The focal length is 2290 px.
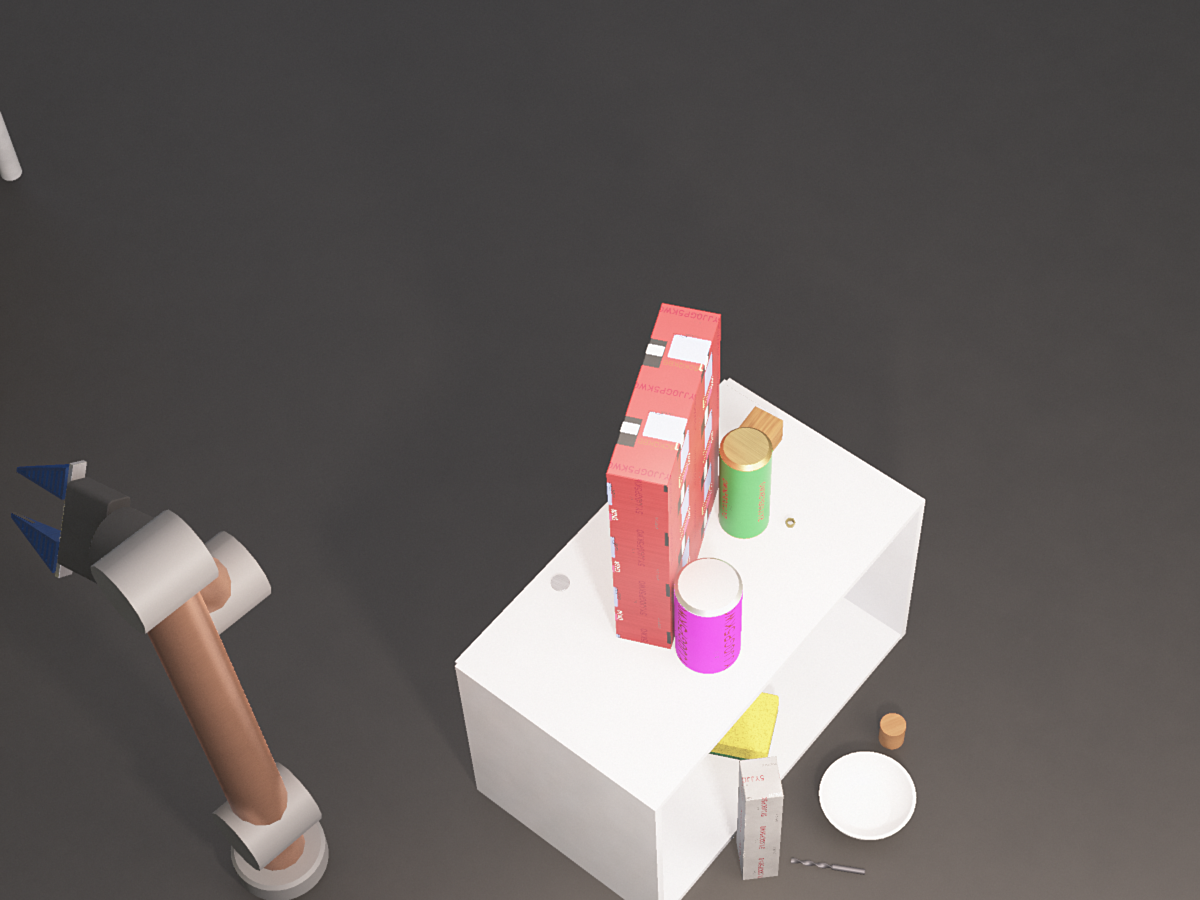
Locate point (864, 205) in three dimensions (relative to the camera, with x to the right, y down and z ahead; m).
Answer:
(0.343, -0.317, 2.966)

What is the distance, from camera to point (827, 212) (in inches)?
116.58

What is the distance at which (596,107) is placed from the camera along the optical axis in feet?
10.103

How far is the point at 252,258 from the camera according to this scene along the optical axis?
2952mm

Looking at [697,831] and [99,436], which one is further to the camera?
[99,436]

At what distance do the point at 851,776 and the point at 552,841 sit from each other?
13.13 inches

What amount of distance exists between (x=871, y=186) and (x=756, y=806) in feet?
3.291

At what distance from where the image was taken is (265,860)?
2356mm

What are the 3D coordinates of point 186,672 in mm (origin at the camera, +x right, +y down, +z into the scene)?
(-385, 207, 2129)

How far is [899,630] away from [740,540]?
0.323 m

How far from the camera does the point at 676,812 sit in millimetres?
2479

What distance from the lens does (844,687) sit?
2.558 meters

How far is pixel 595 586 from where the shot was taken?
233.0 cm

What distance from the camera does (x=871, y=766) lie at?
2490 mm

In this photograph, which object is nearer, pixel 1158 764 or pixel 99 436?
pixel 1158 764

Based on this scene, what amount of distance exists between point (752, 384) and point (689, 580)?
663mm

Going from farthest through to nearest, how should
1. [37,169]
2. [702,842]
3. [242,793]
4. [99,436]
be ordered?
[37,169], [99,436], [702,842], [242,793]
